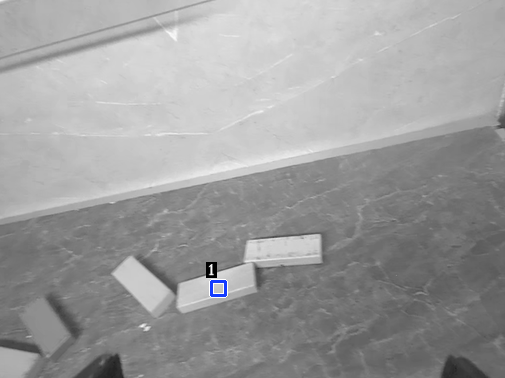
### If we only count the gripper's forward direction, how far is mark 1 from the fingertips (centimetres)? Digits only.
21.4

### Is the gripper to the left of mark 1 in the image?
No

